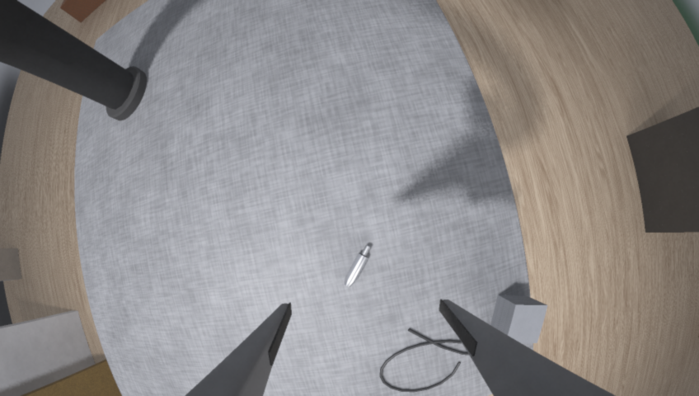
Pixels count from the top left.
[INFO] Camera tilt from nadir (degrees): 7
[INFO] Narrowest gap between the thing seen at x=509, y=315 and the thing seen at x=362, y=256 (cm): 15.1
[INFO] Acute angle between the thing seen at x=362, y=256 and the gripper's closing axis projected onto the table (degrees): 62
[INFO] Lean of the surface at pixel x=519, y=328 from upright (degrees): 90
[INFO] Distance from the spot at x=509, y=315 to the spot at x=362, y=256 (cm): 16.1
